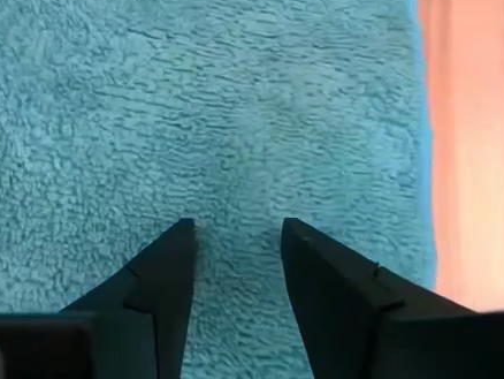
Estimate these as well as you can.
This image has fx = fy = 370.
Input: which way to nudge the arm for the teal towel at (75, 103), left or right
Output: left
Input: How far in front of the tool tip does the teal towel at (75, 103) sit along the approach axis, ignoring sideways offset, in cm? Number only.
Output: 1.9
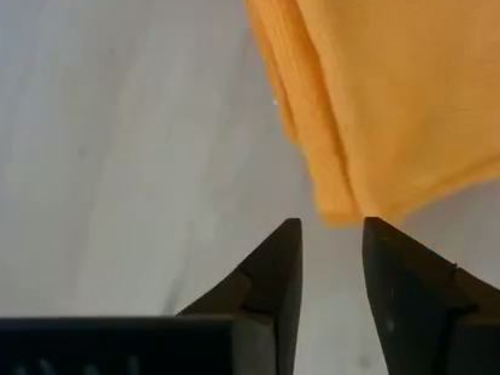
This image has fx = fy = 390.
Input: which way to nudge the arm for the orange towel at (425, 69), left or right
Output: right
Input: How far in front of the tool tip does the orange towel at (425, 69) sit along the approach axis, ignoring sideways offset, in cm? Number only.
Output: 4.4
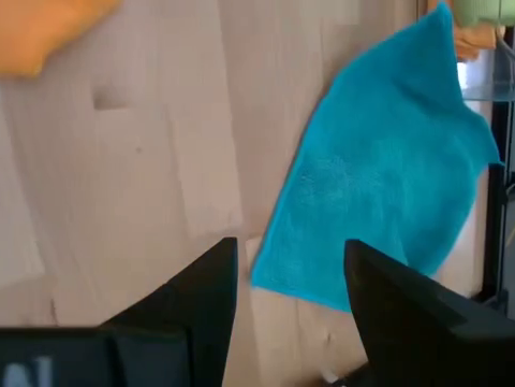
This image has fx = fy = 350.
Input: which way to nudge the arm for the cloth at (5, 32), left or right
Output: left
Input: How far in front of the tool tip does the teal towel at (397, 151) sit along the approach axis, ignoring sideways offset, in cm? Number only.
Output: 25.8
